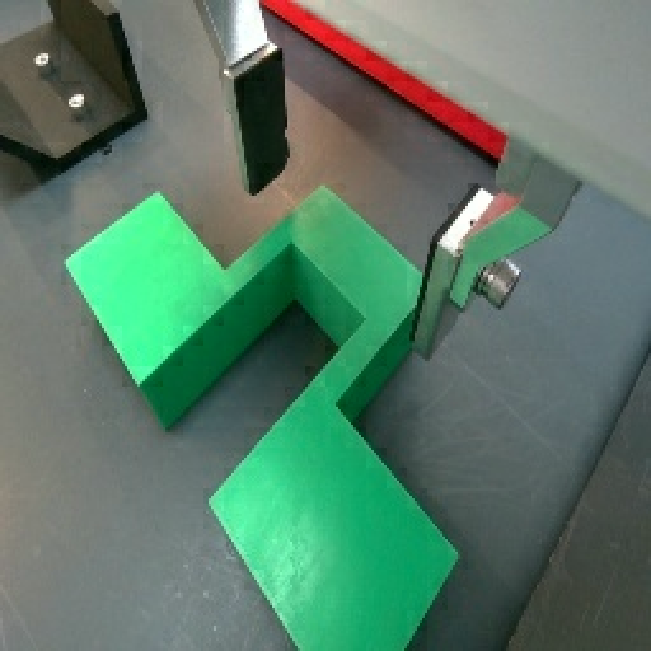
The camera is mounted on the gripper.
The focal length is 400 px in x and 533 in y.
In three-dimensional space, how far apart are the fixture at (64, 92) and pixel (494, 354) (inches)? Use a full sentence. The straight-line distance between the fixture at (64, 92) and pixel (494, 354) is 11.0 in.
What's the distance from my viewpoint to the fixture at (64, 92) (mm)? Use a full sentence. In camera coordinates, the fixture at (64, 92) has a depth of 251 mm.
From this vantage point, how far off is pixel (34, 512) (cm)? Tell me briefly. Pixel (34, 512) appears at a camera distance of 14.7 cm.
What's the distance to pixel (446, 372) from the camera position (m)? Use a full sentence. Seen from the camera, pixel (446, 372) lies at a depth of 0.171 m.
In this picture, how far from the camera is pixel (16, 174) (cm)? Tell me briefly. Pixel (16, 174) appears at a camera distance of 22.8 cm.
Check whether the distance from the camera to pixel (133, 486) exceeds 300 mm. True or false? false
